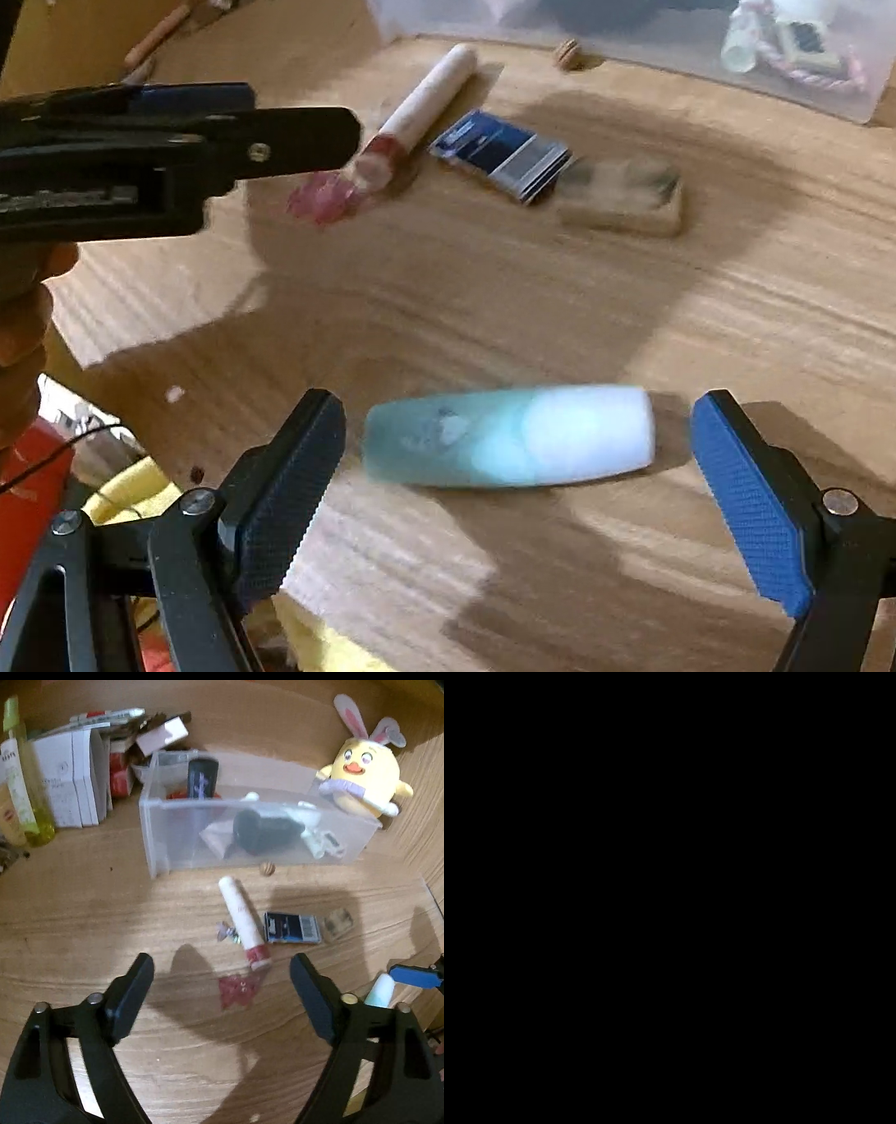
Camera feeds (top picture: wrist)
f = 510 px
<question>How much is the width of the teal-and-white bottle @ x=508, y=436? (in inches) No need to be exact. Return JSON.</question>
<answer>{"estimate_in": 1}</answer>
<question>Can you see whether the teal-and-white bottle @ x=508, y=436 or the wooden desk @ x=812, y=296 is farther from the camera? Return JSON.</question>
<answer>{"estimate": "wooden desk"}</answer>
